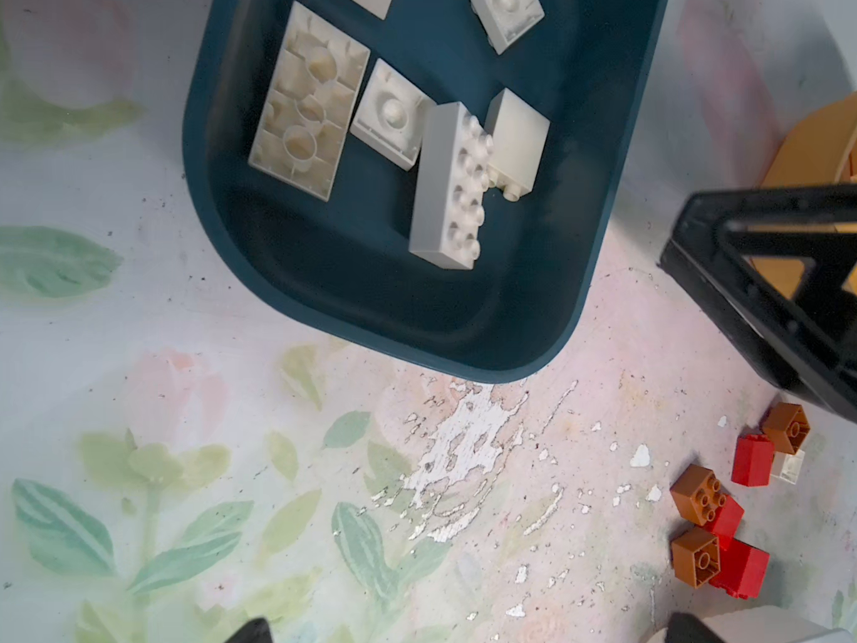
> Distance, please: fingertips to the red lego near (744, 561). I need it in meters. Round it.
0.36 meters
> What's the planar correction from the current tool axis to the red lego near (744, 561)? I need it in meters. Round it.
right: 0.23 meters, then down: 0.20 meters
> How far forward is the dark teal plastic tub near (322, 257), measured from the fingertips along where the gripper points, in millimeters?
144 millimeters
